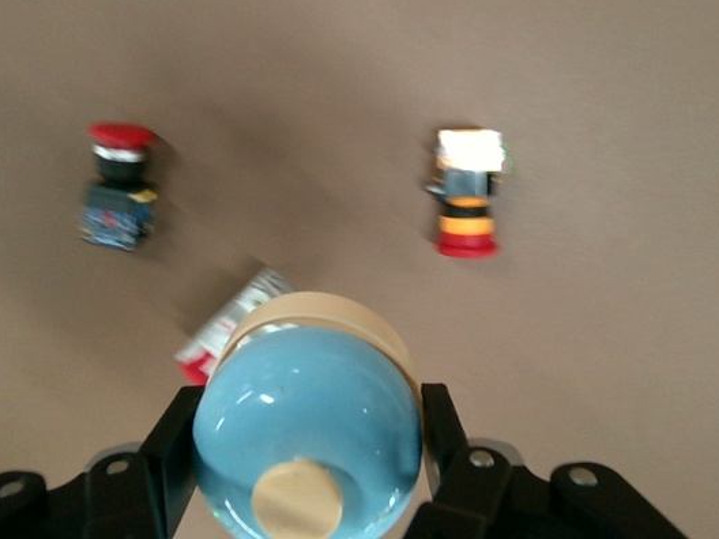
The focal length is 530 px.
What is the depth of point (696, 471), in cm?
35.6
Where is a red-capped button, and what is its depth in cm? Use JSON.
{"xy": [116, 136], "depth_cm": 32.4}
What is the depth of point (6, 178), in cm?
36.8
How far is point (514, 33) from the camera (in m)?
0.31
